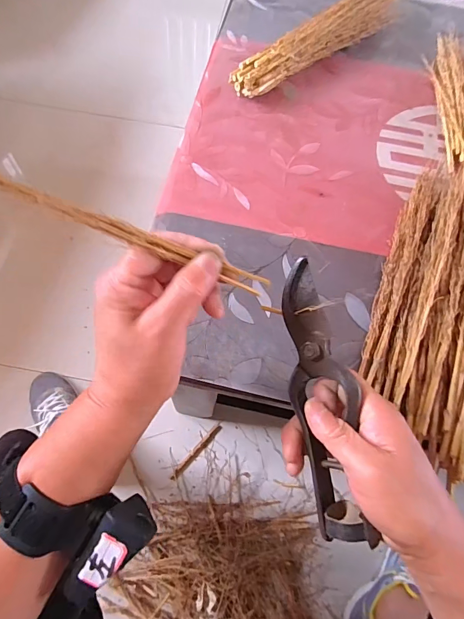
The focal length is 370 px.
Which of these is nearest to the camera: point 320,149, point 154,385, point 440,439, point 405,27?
point 154,385

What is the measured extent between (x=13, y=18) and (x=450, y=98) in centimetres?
157.2

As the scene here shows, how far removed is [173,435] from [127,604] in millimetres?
285

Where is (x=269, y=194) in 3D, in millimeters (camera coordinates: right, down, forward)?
(42, -130, 426)

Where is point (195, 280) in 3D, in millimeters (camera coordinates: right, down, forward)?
(-22, -17, 217)

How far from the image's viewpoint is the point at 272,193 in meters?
0.43

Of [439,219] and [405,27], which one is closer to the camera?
[439,219]

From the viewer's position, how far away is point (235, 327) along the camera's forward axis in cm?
35.7

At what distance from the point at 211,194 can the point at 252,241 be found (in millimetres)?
75

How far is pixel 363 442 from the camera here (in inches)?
9.11

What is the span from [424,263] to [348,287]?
76 millimetres

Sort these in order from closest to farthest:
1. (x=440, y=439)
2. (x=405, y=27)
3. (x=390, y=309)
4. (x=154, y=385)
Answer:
(x=154, y=385) → (x=440, y=439) → (x=390, y=309) → (x=405, y=27)

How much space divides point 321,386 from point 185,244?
136mm

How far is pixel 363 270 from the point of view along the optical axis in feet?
1.30

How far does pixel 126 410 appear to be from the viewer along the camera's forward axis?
0.22 metres

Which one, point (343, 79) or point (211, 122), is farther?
point (343, 79)

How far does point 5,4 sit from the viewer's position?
4.236 ft

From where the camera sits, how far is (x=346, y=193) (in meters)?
0.44

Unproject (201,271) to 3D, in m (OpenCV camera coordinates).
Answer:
(-0.018, -0.023, 0.220)

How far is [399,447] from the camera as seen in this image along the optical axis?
23.0cm

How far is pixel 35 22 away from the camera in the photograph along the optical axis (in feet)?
4.51

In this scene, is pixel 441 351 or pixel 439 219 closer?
pixel 441 351

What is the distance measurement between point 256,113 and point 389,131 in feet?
0.57
